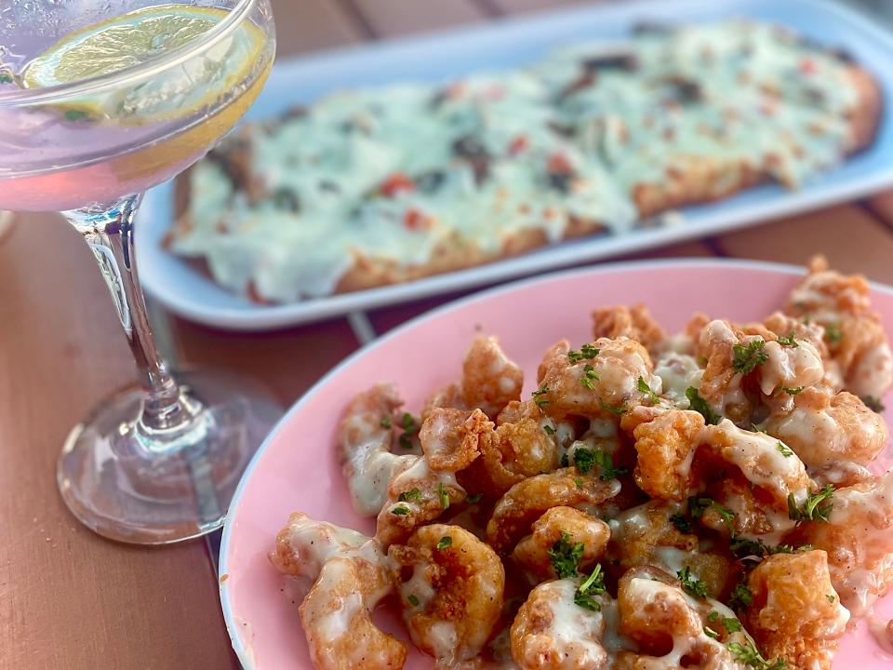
1. Quick one: depth of the glass stem seen at (133,308)? A rough figure will do.
~417 millimetres
2. Check the length of the glass base seen at (164,462). A rough figure will do.
~74 millimetres
3. How long is it, the glass stem seen at (133,308)? A rough figure will do.
~71 millimetres
4. will need to grip the fried shrimp seen at (370,448), how wide is it
A rough figure will do.
~22 millimetres
5. Give the true size of the browned crust seen at (644,194) along its longest axis. A rough figure will do.
~283 millimetres
